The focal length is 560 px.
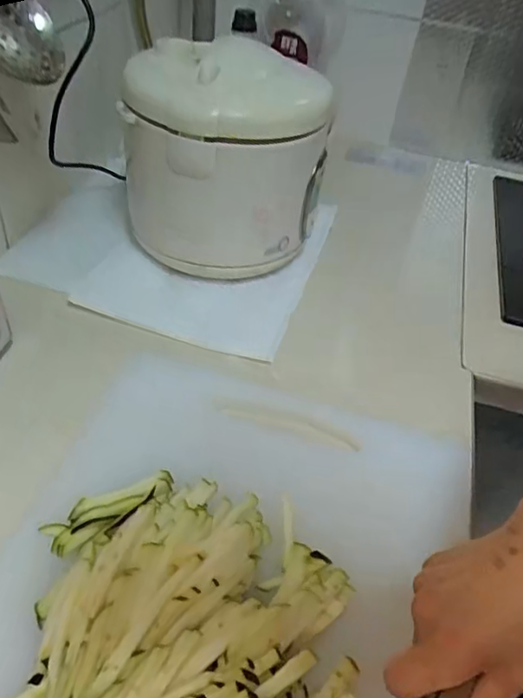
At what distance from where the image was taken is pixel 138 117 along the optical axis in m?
0.582

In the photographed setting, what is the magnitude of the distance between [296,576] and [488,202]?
0.860 m

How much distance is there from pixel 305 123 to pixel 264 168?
0.189m

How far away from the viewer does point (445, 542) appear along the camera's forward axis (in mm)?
493

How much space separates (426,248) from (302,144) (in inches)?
23.51

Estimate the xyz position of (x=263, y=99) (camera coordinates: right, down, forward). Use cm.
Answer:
(0.3, -30.6, 68.4)

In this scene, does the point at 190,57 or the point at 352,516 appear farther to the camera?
the point at 190,57

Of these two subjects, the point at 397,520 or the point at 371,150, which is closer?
the point at 397,520

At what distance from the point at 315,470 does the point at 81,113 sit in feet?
2.278

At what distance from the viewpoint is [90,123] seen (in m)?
0.894

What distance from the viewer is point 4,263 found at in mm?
704

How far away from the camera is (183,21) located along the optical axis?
1.046 m

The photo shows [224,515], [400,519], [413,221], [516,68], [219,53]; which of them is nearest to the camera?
[224,515]

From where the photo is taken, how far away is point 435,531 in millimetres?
493

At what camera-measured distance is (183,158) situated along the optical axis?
1.861ft

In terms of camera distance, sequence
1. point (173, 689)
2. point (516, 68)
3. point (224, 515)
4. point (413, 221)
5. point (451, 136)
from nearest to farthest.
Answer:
point (173, 689) → point (224, 515) → point (516, 68) → point (451, 136) → point (413, 221)

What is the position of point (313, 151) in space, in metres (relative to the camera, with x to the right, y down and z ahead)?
(0.056, -0.215, 0.606)

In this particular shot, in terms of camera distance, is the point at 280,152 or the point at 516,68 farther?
the point at 516,68

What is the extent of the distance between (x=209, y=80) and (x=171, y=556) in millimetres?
450

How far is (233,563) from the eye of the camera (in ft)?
1.214

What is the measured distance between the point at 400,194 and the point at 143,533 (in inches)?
32.84

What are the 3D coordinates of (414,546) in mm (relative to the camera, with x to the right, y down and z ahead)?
(136, 176, 496)

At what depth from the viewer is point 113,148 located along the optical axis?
0.922 metres
